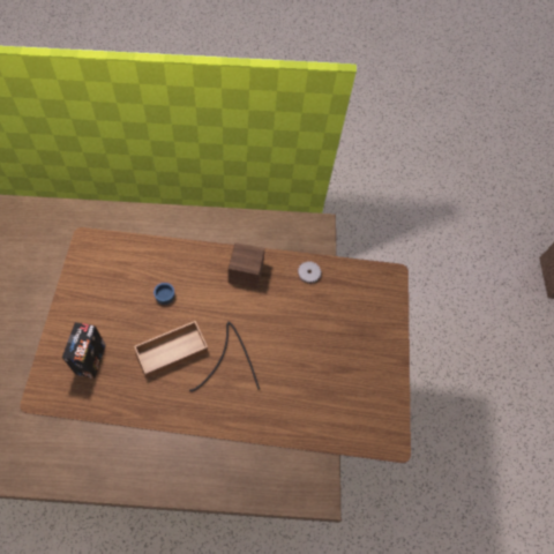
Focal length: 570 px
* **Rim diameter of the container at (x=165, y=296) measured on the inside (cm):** 3.1
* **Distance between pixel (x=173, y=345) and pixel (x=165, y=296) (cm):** 10.0
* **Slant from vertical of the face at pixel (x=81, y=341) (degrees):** 90
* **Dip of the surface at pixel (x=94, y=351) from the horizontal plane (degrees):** 90
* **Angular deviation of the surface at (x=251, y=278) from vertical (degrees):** 1
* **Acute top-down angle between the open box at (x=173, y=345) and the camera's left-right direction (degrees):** 27
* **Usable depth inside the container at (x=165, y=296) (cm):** 1.5
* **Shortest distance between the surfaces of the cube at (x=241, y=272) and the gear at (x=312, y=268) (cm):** 6.8
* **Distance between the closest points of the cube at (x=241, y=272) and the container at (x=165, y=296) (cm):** 10.3
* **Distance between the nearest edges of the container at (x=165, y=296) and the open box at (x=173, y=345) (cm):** 6.1
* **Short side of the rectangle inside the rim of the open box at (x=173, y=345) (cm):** 5.1
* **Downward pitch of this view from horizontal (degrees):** 62
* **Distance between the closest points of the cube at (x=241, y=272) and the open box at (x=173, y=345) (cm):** 10.7
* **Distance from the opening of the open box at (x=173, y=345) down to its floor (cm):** 2.3
